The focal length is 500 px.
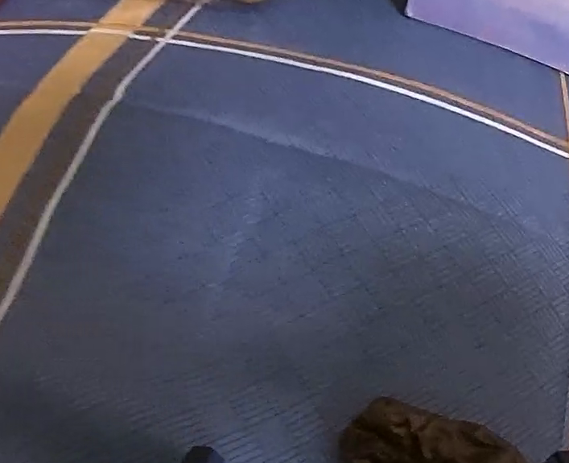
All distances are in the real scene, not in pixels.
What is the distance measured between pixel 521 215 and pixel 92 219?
15.6 cm

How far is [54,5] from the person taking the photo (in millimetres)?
239

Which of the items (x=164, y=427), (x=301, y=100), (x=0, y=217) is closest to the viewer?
(x=164, y=427)

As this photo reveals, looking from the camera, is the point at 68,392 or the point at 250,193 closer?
the point at 68,392

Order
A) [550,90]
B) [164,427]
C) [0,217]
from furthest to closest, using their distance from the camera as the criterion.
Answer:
[550,90]
[0,217]
[164,427]

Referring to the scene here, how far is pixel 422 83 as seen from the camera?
0.682 feet

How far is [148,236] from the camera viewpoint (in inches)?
6.30

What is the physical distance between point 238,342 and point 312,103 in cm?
10.2

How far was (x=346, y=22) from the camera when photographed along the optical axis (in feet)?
0.758

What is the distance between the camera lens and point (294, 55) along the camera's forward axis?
212 mm

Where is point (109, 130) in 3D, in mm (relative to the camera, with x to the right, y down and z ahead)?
(-69, -41, 184)

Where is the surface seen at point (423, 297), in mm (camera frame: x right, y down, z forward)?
(45, 21, 153)

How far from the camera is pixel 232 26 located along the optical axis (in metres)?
0.224

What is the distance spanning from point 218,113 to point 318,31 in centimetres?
7.2

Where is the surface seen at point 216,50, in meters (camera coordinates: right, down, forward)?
(-0.033, -0.082, 0.212)

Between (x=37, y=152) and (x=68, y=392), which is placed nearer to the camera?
(x=68, y=392)

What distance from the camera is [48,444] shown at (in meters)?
0.125

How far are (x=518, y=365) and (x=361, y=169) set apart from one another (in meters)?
0.088

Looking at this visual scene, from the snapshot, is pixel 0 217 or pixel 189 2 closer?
pixel 0 217

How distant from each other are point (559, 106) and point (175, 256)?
0.191m

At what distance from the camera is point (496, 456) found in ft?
0.345

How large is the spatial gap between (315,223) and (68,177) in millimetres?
94

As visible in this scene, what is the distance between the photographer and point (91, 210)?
165 millimetres
